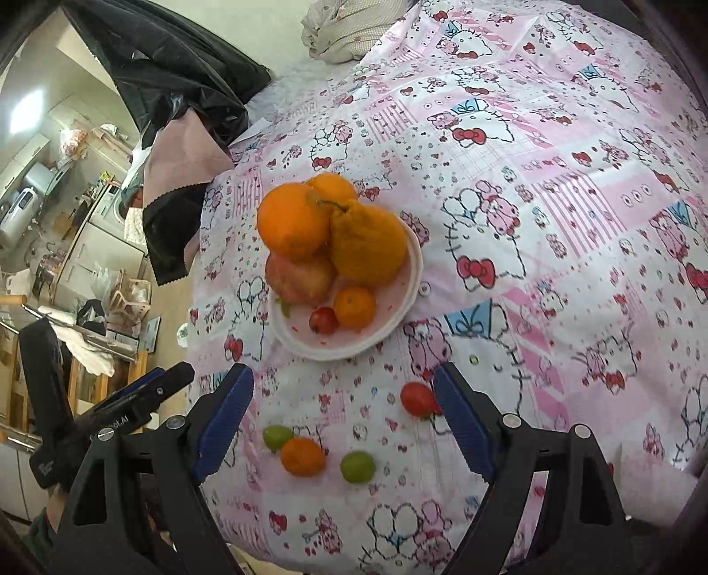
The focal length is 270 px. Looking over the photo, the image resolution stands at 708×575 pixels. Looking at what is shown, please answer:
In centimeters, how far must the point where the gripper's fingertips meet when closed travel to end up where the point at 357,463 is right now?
14.3

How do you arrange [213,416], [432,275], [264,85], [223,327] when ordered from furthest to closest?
[264,85] > [223,327] > [432,275] > [213,416]

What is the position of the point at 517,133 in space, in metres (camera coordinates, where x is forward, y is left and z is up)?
(0.273, -0.243, 0.224)

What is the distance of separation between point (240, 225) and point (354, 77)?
0.56 m

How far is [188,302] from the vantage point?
1.45 metres

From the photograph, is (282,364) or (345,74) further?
(345,74)

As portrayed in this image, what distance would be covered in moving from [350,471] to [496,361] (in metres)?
0.16

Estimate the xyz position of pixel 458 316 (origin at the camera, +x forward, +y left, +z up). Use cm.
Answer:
(25.4, -11.5, -2.2)

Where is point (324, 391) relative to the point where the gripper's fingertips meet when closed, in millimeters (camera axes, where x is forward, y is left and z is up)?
(159, 22, -71)

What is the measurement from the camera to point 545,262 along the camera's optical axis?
21.7 centimetres

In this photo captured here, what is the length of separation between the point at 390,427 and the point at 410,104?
0.52m

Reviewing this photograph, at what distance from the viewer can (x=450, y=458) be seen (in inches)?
7.59

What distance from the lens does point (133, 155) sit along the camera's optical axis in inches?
29.48

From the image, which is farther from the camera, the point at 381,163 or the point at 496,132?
the point at 381,163

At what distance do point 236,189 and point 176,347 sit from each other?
3.901 ft

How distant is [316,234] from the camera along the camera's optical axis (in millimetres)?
245

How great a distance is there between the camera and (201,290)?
0.49 meters

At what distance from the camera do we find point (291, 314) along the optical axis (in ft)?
1.13

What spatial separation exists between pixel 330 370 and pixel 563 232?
0.972ft

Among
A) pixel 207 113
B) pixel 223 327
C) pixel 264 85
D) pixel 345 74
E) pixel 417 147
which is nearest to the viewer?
pixel 417 147

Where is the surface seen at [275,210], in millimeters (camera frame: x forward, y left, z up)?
(231, 61, 75)

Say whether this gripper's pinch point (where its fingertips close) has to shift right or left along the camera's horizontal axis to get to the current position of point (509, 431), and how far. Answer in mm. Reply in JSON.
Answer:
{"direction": "right", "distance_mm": 50}

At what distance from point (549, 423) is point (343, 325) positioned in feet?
0.75

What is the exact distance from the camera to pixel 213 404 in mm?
83

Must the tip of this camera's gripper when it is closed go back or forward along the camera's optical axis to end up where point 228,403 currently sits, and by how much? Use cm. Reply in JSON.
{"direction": "back", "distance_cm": 4.1}

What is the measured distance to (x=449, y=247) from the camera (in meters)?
0.28

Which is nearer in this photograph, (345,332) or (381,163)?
(345,332)
